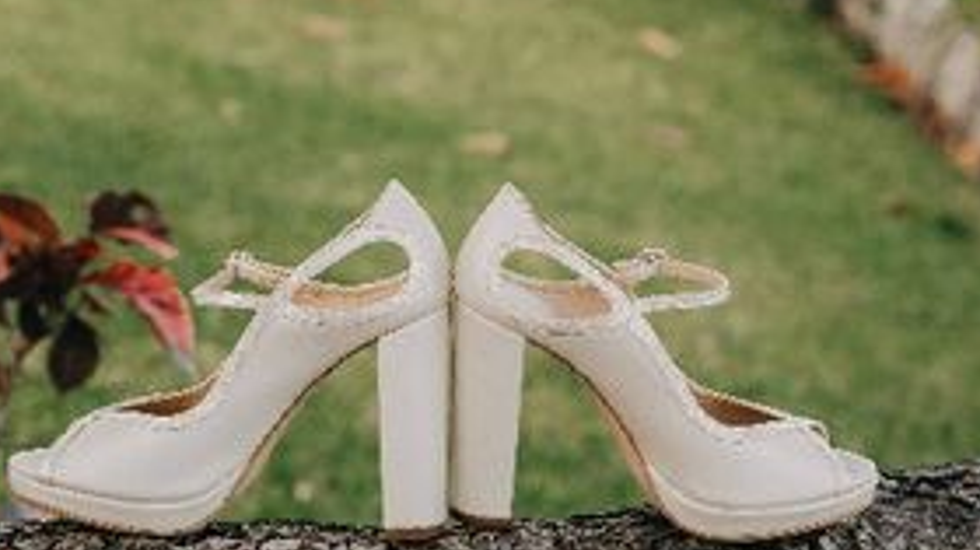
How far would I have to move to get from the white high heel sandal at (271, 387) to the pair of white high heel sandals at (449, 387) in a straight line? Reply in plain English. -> About 0.09 metres.
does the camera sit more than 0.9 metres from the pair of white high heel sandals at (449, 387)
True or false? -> true
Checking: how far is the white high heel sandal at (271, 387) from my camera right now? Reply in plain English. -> Looks like 1.94 metres.
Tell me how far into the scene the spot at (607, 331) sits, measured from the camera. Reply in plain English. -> Approximately 1.95 metres.
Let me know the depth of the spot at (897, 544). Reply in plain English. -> 1.90 metres or so.
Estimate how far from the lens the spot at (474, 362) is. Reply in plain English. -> Roughly 1.97 metres from the viewpoint.
